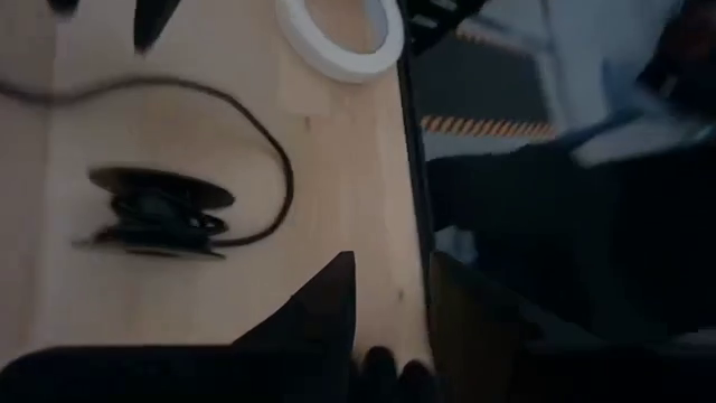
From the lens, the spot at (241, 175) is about 9.4 inches away.
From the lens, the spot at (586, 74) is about 86.0 inches away.
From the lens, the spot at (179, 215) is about 6.6 inches away.
